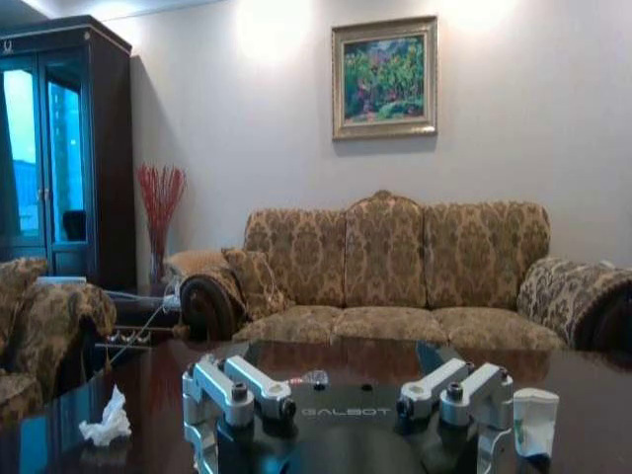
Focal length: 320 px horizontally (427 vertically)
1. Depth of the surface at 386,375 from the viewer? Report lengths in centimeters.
91.3 cm
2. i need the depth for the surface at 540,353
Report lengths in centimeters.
106.2 cm
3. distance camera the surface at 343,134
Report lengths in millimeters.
2475 mm
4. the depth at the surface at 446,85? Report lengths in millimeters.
2332 mm
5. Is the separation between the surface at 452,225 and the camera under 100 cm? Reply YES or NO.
NO
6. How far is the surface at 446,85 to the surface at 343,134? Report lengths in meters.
0.794 m
